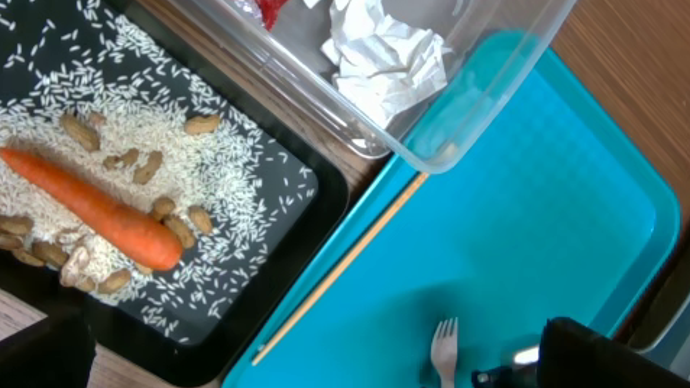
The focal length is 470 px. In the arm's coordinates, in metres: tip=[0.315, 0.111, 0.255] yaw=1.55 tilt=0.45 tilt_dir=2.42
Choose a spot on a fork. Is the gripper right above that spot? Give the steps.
Fork: pixel (446, 335)
Going straight down, the gripper lands at: (209, 172)
Offset right in the image ≈ 0.200 m
Offset up in the image ≈ -0.148 m
Image right, in the arm's axes = (cos(yaw), sin(yaw)) = (cos(1.55), sin(1.55)) = (0.021, 1.000)
Image up, in the arm's axes = (-sin(yaw), cos(yaw)) = (-1.000, 0.021)
Move = offset right * image right + offset up * image up = 0.200 * (0.021, 1.000) + (-0.148) * (-1.000, 0.021) = (0.152, 0.197) m
Goal = tip + move = (0.315, 0.111) + (0.152, 0.197) = (0.467, 0.308) m
Length of the move = sqrt(0.152^2 + 0.197^2) = 0.249 m
Lined up (within 0.02 m)? 0.249 >= 0.02, so no
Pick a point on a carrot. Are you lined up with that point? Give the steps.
Carrot: pixel (136, 233)
Going straight down, the gripper lands at: (209, 172)
Offset right in the image ≈ -0.049 m
Offset up in the image ≈ -0.036 m
Image right, in the arm's axes = (cos(yaw), sin(yaw)) = (cos(1.55), sin(1.55)) = (0.021, 1.000)
Image up, in the arm's axes = (-sin(yaw), cos(yaw)) = (-1.000, 0.021)
Move = offset right * image right + offset up * image up = -0.049 * (0.021, 1.000) + (-0.036) * (-1.000, 0.021) = (0.035, -0.050) m
Goal = tip + move = (0.315, 0.111) + (0.035, -0.050) = (0.350, 0.061) m
Length of the move = sqrt(0.035^2 + (-0.050)^2) = 0.061 m
Lined up (within 0.02 m)? 0.061 >= 0.02, so no
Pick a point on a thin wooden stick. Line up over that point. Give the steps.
Thin wooden stick: pixel (407, 194)
Going straight down, the gripper lands at: (209, 172)
Offset right in the image ≈ 0.158 m
Offset up in the image ≈ -0.022 m
Image right, in the arm's axes = (cos(yaw), sin(yaw)) = (cos(1.55), sin(1.55)) = (0.021, 1.000)
Image up, in the arm's axes = (-sin(yaw), cos(yaw)) = (-1.000, 0.021)
Move = offset right * image right + offset up * image up = 0.158 * (0.021, 1.000) + (-0.022) * (-1.000, 0.021) = (0.025, 0.158) m
Goal = tip + move = (0.315, 0.111) + (0.025, 0.158) = (0.340, 0.269) m
Length of the move = sqrt(0.025^2 + 0.158^2) = 0.160 m
Lined up before the move (within 0.02 m)? 0.160 >= 0.02, so no
